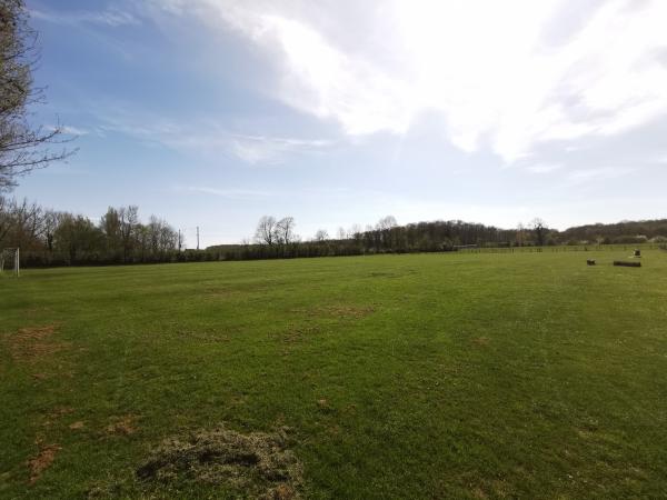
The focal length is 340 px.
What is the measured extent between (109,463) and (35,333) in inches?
420

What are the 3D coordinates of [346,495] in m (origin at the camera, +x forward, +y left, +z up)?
(4.70, -0.18, -3.41)

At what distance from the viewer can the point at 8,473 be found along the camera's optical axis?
16.8ft

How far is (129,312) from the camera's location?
16531mm

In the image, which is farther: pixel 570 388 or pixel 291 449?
pixel 570 388

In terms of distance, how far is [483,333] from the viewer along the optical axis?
1216 cm

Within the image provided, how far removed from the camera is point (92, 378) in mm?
8695

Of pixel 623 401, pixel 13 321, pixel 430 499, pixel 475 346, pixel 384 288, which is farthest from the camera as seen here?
pixel 384 288

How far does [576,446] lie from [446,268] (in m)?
34.4

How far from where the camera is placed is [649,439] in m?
5.94

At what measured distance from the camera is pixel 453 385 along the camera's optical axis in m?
8.09

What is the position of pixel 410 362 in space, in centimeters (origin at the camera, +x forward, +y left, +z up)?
(944, -216, -316)

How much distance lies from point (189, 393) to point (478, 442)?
20.0 feet

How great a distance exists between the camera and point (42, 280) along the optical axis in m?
33.5

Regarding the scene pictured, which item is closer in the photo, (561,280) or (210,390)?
(210,390)

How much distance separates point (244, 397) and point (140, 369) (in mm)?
3748

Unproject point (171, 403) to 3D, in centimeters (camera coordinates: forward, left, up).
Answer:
(725, 347, -331)

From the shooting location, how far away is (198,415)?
6766mm

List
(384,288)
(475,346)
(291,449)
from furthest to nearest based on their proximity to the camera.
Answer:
(384,288), (475,346), (291,449)

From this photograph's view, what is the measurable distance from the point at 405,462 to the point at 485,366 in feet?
16.0

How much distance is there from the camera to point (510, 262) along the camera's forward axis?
46844 millimetres

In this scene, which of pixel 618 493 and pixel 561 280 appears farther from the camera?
pixel 561 280

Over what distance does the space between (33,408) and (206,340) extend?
5.04 metres
